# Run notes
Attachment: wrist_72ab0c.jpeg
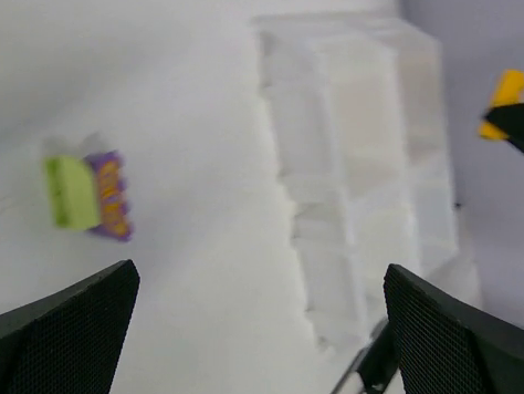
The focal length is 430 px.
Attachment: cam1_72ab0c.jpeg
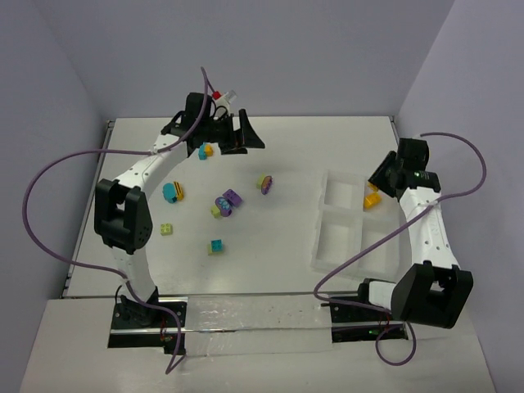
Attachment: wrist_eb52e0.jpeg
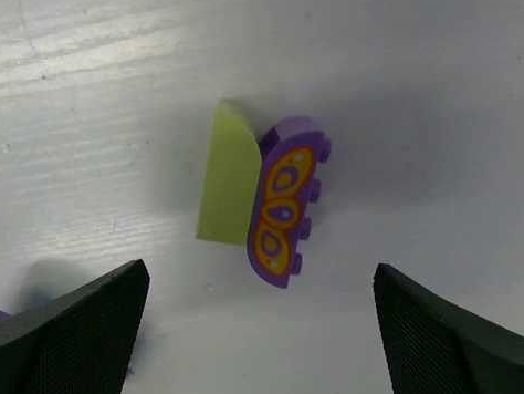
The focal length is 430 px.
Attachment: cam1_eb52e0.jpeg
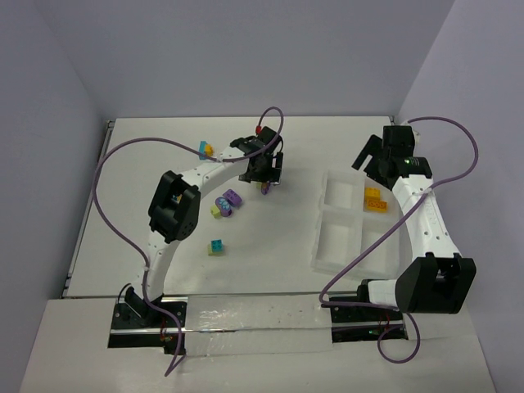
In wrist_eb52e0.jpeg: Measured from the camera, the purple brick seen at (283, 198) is 15.6 centimeters away.
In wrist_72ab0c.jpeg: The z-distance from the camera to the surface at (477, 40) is 60.5 centimeters.
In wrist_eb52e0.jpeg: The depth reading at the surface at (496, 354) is 7.2 centimeters.
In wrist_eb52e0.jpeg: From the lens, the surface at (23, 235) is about 19.1 centimeters away.
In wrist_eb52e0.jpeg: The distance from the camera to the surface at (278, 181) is 15.4 centimeters.
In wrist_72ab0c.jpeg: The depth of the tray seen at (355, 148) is 49.4 centimeters.
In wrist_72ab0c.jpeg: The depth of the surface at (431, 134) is 54.9 centimeters.
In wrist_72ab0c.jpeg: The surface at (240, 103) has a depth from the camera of 41.4 centimeters.
